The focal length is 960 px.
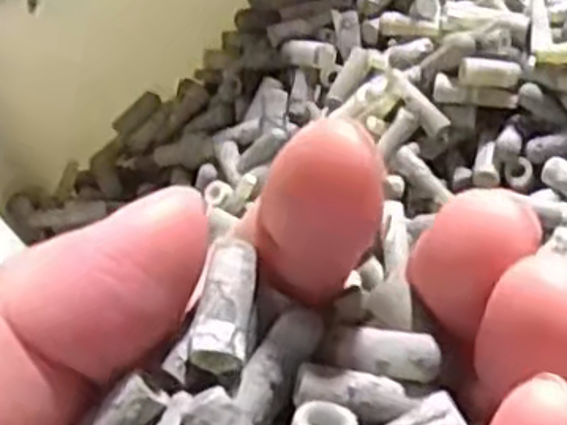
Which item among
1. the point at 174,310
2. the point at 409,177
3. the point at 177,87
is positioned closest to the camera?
the point at 174,310

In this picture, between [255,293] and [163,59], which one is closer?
[255,293]

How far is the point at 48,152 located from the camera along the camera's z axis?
260 millimetres

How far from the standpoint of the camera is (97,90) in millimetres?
265

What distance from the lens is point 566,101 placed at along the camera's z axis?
0.23m

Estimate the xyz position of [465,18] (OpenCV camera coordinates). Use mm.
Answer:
(46, -49, 242)

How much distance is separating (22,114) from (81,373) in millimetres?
148

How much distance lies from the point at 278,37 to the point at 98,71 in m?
0.05

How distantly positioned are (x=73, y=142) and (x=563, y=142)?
12.9 centimetres

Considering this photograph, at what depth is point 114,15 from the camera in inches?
10.13

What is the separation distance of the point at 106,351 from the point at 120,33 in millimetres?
160

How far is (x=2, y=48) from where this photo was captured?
9.37 inches

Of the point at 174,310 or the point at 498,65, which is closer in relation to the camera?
the point at 174,310

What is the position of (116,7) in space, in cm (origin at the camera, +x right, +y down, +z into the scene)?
(-4.4, -5.4, 25.7)

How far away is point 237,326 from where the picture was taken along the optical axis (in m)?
0.12

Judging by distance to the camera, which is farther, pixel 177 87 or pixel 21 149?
pixel 177 87

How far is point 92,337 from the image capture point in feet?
0.38

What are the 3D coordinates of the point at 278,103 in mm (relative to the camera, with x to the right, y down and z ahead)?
(-1, -28, 252)

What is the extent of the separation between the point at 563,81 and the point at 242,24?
9.9 cm

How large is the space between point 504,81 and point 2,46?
12.1 cm

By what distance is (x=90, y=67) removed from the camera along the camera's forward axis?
260 mm

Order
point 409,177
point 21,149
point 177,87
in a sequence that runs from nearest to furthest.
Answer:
point 409,177, point 21,149, point 177,87

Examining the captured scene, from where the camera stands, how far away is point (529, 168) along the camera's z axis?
229 millimetres
